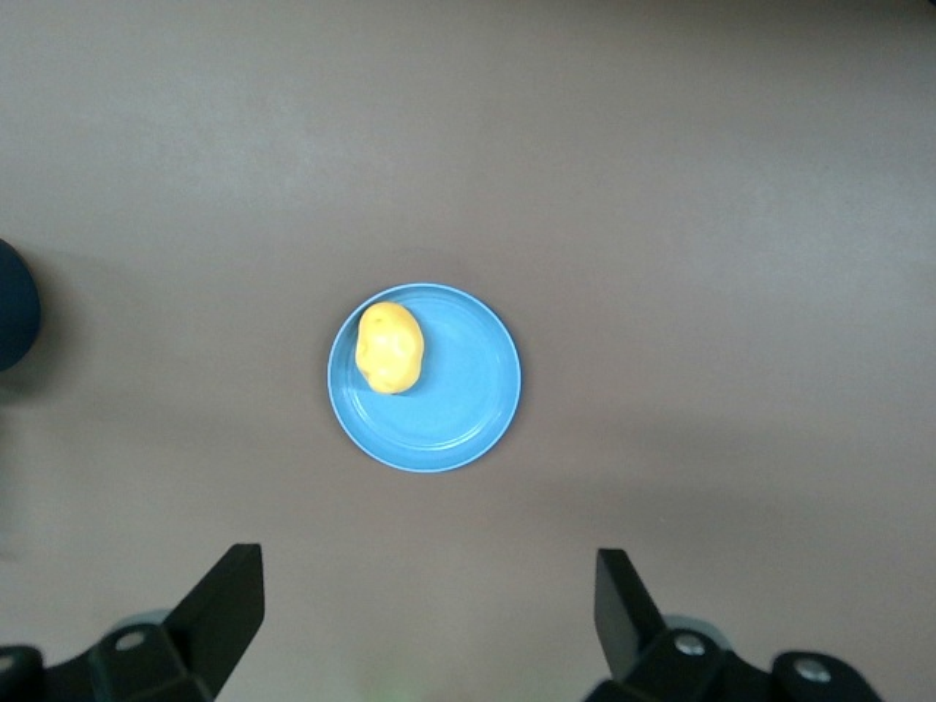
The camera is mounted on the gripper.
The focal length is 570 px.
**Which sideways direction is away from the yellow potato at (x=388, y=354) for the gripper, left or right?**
right

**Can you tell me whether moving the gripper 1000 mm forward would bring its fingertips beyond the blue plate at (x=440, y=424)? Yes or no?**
Yes.

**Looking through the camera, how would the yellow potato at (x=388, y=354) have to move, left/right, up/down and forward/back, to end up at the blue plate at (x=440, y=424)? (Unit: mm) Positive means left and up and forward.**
-48, -76, 60

